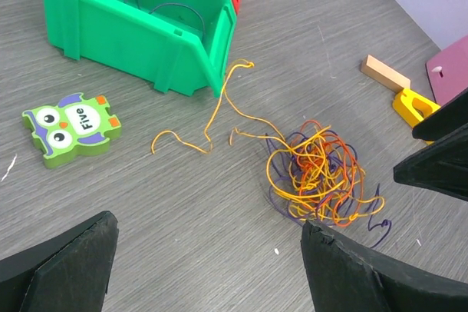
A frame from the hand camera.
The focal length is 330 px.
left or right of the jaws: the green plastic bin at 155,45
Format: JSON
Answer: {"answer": "left"}
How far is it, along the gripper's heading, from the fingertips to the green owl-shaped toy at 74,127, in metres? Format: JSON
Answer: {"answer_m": 0.134}
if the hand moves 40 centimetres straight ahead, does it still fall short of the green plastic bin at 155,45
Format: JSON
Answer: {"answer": false}
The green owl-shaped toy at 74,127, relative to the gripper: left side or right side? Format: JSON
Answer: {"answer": "left"}
